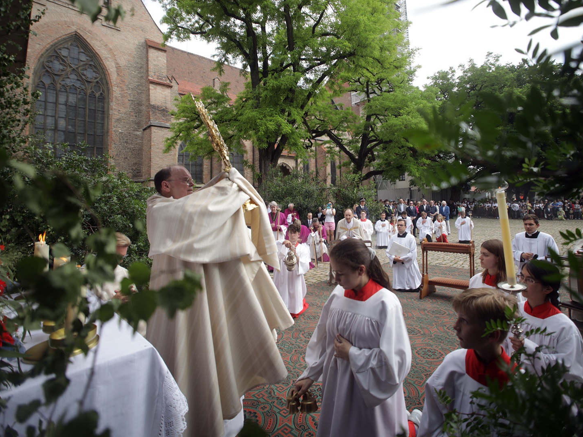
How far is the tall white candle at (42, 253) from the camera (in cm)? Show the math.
Endpoints: (43, 232), (43, 271)
Real size ~ 20.2 cm
Size in the image = 271 - 232 = 39 px
Focal length ~ 360 px
Depth = focal length * real size / size in the image = 360 * 20.2 / 39 = 186.5 cm
